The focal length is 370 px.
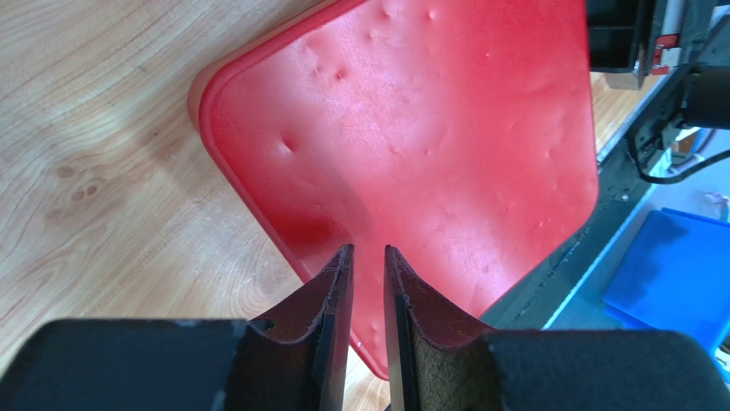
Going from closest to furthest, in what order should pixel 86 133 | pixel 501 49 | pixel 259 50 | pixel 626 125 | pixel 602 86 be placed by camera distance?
pixel 259 50
pixel 86 133
pixel 501 49
pixel 602 86
pixel 626 125

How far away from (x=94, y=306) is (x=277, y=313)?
0.477 feet

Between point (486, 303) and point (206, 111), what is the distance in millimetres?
176

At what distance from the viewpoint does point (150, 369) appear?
3.1cm

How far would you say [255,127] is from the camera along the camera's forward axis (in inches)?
5.15

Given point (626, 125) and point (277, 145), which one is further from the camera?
point (626, 125)

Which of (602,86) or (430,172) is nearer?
(430,172)

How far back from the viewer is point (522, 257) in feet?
0.719

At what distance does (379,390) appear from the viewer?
29.9 cm

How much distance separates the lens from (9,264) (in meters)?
0.152

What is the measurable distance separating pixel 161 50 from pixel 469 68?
0.135m

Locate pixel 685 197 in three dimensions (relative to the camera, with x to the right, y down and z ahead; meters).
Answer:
(0.426, -0.016, 0.494)

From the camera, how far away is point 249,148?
0.433 feet

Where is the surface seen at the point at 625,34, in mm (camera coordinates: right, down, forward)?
(137, -94, 197)

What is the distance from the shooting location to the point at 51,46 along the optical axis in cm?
13.9

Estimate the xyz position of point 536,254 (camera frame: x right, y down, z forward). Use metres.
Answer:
(0.101, 0.028, 0.225)

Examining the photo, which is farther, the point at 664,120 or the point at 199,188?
the point at 664,120

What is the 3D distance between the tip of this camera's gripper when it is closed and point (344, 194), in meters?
0.028

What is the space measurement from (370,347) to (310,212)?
7.4 cm

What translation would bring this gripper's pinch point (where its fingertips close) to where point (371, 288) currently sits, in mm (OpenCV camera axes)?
(1, 18, 25)

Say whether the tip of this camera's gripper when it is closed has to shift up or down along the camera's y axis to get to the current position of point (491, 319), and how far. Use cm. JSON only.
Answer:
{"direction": "down", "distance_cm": 8.6}

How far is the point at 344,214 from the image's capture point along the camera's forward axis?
15.9 centimetres

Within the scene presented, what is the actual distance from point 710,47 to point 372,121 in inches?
17.97

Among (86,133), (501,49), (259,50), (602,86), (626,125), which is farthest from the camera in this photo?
(626,125)

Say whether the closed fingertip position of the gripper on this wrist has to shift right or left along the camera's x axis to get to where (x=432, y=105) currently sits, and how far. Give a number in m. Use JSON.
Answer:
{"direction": "right", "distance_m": 0.029}

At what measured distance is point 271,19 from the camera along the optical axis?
0.574ft

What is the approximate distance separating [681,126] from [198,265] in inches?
19.68
